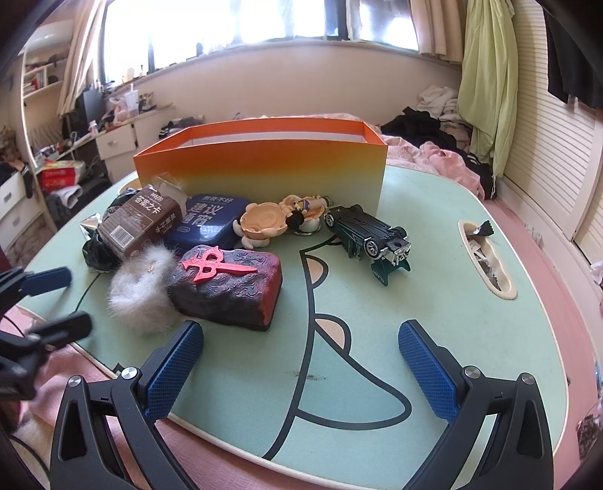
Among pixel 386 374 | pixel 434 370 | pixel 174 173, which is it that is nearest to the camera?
pixel 434 370

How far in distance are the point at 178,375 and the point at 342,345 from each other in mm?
84

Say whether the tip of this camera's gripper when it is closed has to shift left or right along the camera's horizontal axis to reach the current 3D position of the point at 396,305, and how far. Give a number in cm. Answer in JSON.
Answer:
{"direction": "right", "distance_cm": 6.0}

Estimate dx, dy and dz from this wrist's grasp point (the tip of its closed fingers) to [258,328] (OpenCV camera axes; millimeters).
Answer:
(-24, 4, -4)

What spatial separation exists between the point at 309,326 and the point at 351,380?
0.04 m

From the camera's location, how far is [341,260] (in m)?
0.17

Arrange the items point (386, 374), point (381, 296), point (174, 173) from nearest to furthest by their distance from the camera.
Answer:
point (386, 374)
point (381, 296)
point (174, 173)

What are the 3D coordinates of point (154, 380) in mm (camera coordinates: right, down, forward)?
(-51, 44, 62)

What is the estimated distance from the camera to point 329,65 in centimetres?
104.6

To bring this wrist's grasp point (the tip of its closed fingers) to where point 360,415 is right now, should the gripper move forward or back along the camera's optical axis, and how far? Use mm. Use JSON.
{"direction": "back", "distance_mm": 43}

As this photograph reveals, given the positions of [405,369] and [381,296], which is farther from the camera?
[381,296]

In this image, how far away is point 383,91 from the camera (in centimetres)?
107.8

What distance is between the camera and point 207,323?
0.427 ft

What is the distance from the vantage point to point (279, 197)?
211mm

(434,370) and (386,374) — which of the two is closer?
(434,370)

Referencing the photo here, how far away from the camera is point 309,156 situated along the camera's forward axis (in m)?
0.18

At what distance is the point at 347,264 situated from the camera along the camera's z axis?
6.52 inches

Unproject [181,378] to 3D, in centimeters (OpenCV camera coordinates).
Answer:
(-5.2, 5.4, 8.3)

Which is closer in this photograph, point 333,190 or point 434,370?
point 434,370

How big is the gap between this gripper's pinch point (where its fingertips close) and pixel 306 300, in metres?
0.02

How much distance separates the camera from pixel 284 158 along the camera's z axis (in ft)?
0.61

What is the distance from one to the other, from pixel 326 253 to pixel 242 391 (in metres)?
0.12

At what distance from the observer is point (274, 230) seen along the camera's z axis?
16.6 centimetres

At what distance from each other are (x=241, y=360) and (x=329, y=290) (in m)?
0.07

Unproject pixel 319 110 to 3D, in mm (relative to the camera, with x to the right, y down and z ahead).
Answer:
(124, -915, 1256)

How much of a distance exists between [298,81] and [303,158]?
54.92 inches
